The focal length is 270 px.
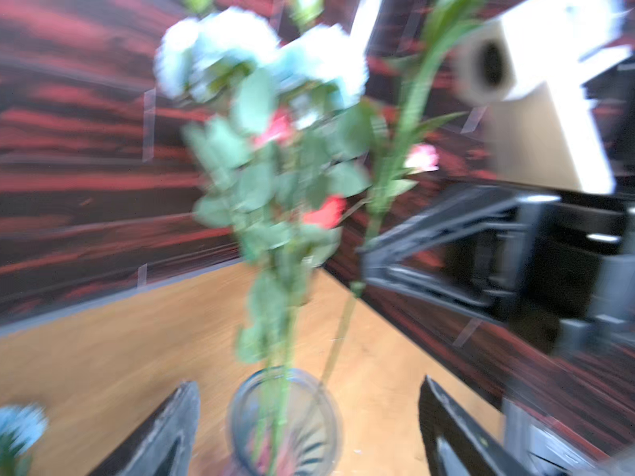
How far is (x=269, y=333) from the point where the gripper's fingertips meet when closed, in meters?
0.16

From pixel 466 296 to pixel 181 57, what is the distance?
0.27 metres

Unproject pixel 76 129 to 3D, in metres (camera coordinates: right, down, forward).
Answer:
(-0.345, -0.145, 0.363)

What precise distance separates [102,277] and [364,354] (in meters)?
0.57

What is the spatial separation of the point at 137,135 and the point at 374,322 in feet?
2.19

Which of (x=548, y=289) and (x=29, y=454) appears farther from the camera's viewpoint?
(x=29, y=454)

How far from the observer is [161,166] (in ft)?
1.59

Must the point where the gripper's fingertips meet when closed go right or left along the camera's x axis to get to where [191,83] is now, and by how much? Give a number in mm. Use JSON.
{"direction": "left", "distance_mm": 104}

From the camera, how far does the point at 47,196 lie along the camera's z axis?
1.216 ft

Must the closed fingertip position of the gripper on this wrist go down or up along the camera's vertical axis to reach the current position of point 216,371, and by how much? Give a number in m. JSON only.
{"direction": "down", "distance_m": 0.174}

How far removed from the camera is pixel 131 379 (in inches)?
16.00

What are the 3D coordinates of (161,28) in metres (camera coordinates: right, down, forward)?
(-0.232, -0.290, 0.386)

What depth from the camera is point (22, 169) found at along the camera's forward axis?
337 millimetres

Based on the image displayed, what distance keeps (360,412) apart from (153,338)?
407 millimetres

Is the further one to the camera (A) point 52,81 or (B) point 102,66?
(B) point 102,66

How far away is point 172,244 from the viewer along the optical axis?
1.921ft

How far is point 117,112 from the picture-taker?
39.1cm

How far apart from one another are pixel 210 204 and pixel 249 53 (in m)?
0.12

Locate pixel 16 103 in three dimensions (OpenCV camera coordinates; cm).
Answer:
(-36.9, -15.4, 30.7)

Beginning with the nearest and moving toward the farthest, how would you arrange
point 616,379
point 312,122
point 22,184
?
point 312,122
point 22,184
point 616,379

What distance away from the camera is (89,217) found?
16.86 inches

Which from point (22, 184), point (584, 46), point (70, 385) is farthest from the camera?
point (70, 385)

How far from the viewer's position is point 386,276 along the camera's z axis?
0.14 metres

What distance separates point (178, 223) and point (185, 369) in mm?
285

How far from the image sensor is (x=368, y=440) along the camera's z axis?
465 millimetres

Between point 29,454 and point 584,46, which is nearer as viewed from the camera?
point 584,46

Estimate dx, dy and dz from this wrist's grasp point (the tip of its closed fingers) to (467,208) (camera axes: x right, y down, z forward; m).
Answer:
(0.079, -0.065, 0.042)
